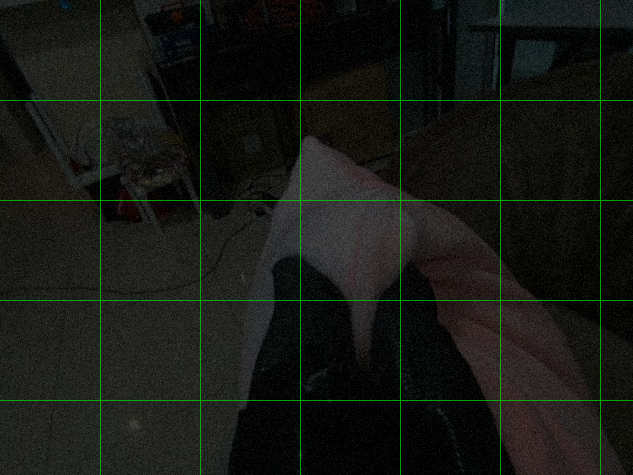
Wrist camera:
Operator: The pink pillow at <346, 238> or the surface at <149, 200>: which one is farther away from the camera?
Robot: the surface at <149, 200>
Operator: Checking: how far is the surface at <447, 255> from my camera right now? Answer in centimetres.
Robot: about 11.9 cm
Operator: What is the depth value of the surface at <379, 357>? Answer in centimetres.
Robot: about 6.4 cm
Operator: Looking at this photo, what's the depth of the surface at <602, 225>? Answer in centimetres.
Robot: about 53.9 cm
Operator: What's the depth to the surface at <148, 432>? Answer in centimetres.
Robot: about 100.9 cm
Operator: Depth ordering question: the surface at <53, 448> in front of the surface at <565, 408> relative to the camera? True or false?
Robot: false
